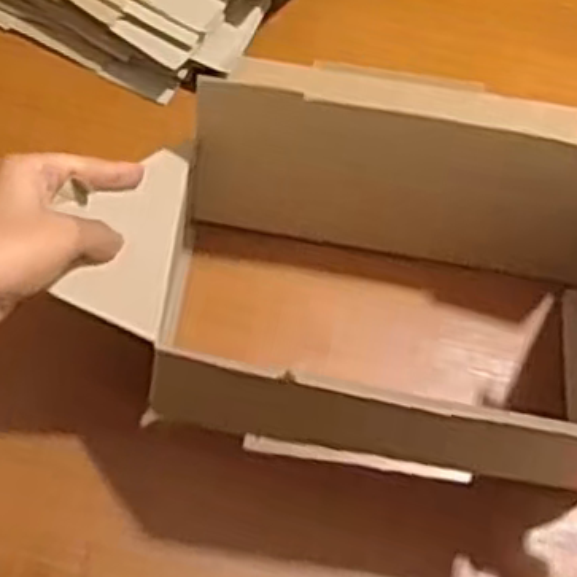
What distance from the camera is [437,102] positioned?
2.323ft

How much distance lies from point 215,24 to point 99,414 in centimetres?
28.3

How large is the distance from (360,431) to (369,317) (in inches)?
3.26

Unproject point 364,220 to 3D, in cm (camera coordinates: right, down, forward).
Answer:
(5.2, -4.8, 67.7)

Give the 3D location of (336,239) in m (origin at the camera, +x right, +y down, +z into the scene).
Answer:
(0.032, -0.035, 0.682)

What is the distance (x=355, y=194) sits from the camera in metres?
0.673

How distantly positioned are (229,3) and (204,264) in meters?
0.191

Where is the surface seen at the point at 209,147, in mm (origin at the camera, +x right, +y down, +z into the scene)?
(-54, -97, 659)

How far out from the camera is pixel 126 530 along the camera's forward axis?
23.57 inches

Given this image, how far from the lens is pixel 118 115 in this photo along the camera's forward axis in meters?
0.704

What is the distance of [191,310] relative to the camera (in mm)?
661

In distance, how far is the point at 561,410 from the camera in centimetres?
63.8

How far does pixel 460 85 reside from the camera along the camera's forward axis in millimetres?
721

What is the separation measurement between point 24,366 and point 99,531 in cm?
10.6

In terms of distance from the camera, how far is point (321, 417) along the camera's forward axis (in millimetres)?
632

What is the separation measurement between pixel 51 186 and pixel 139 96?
0.791 ft

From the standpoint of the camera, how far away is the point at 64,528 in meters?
0.593

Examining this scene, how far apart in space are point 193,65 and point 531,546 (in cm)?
37.7
